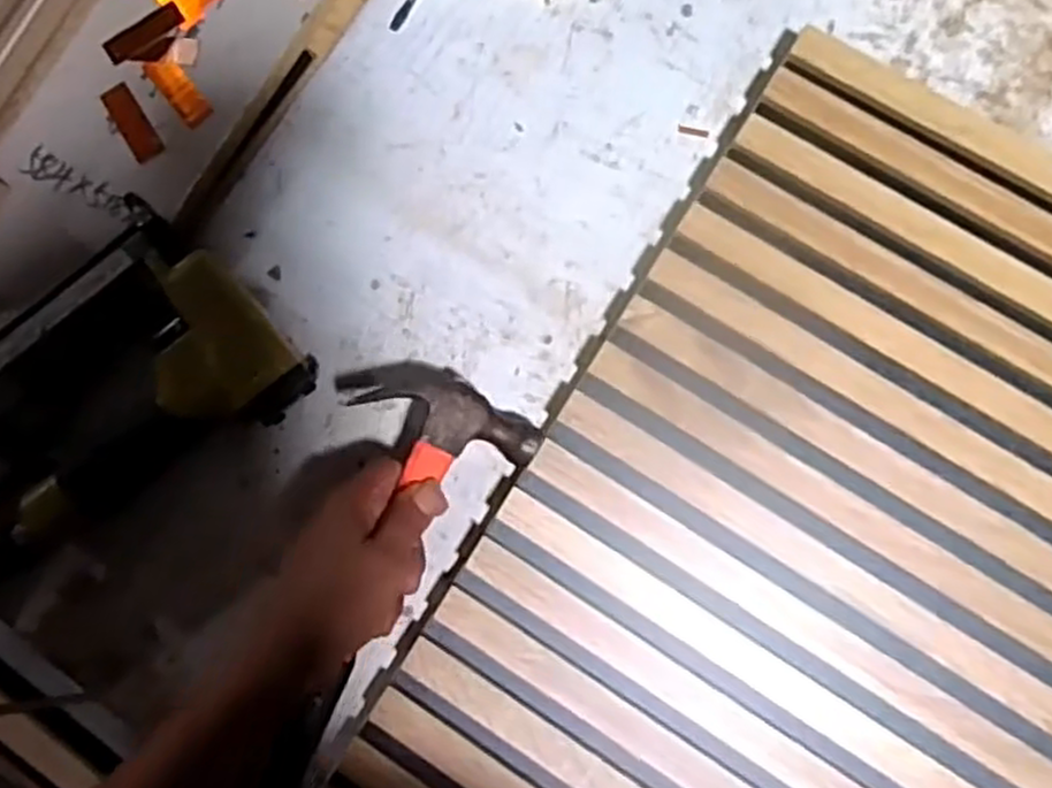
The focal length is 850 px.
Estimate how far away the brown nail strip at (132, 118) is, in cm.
51.7
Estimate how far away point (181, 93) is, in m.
0.517
